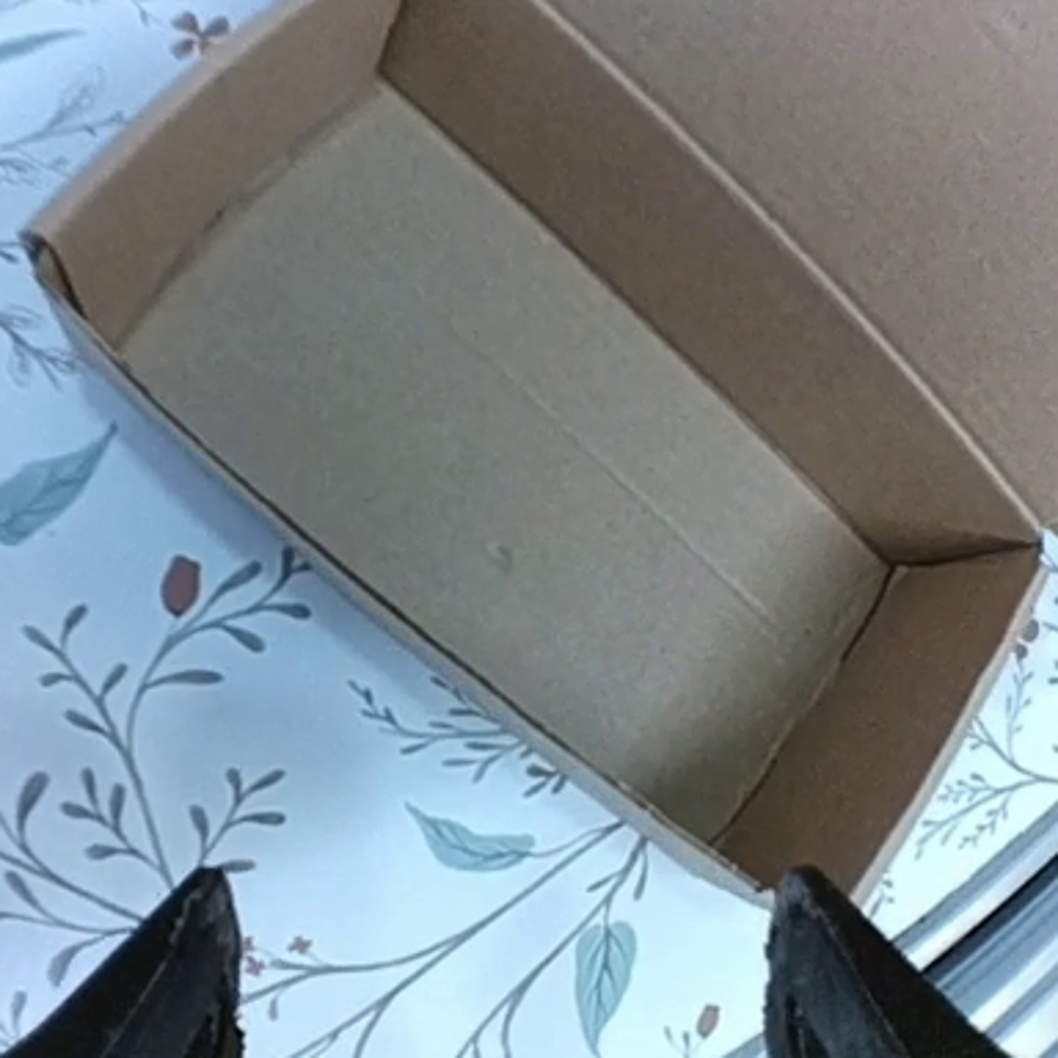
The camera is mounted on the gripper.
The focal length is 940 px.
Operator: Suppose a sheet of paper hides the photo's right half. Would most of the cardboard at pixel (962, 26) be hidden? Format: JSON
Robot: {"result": "yes"}
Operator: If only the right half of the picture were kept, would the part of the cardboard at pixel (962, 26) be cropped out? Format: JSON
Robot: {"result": "no"}
